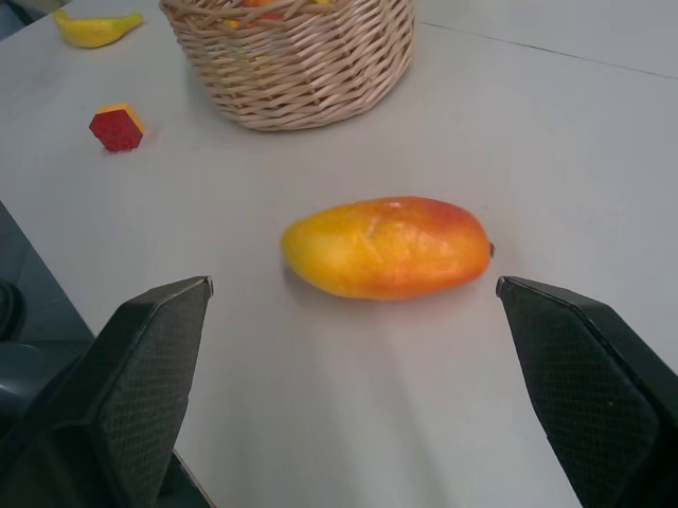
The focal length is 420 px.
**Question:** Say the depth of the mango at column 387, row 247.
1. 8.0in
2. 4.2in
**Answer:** 1

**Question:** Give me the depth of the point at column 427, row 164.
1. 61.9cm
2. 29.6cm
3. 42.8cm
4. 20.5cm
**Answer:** 2

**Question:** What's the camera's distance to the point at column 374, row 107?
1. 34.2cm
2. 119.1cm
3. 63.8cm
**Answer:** 1

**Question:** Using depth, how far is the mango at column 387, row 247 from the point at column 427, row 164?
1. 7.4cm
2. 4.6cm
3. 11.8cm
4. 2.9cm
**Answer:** 3

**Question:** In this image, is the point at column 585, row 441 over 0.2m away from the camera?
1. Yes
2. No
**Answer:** 2

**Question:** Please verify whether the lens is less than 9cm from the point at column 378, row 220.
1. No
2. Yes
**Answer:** 1

